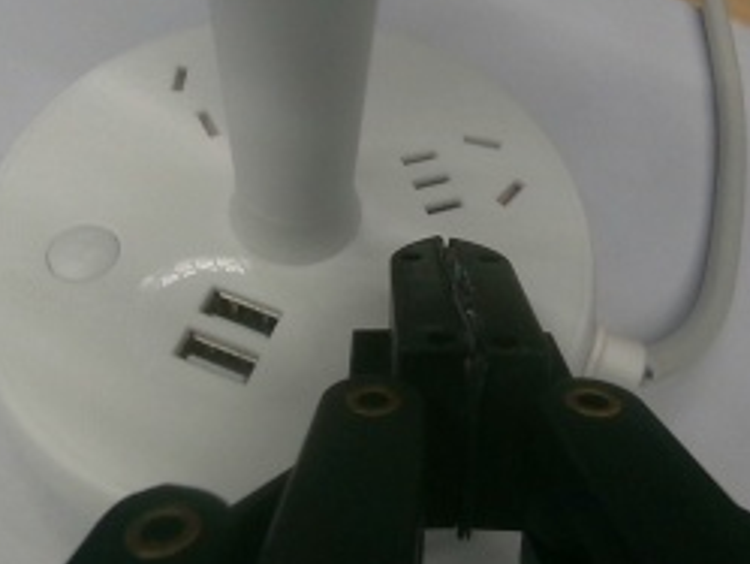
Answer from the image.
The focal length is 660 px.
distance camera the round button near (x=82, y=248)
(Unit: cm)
Depth: 11.6 centimetres.
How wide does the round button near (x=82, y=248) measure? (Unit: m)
0.013 metres
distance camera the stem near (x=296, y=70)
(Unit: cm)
It's 8.5 centimetres away.
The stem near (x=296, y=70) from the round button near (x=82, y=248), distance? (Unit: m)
~0.056 metres
